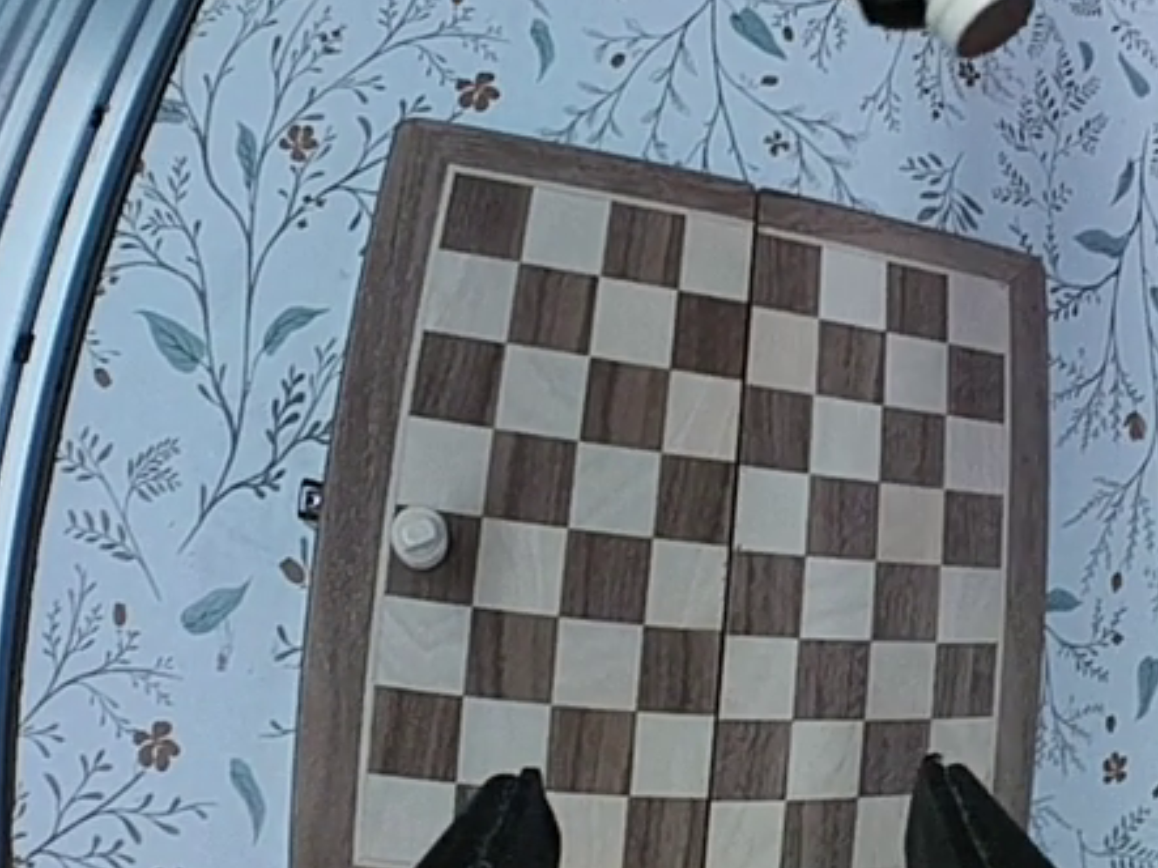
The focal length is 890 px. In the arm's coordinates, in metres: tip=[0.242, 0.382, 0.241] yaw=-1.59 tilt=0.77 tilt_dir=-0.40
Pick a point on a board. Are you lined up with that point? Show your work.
Board: pixel (683, 518)
Spot straight below the gripper: (523, 668)
Error right in the image ≈ 0.056 m
Error up in the image ≈ 0.051 m
Image right, in the arm's axes = (cos(yaw), sin(yaw)) = (cos(-1.59), sin(-1.59)) = (-0.019, -1.000)
Image up, in the arm's axes = (-sin(yaw), cos(yaw)) = (1.000, -0.019)
Move = error right × image right + error up × image up = 0.056 × (-0.019, -1.000) + 0.051 × (1.000, -0.019) = (0.050, -0.057) m
New position = tip + move = (0.242, 0.382) + (0.050, -0.057) = (0.292, 0.325) m
Distance to move = √(0.050² + (-0.057)²) = 0.076 m
Lined up (within 0.02 m)? 0.076 ≥ 0.02, so no
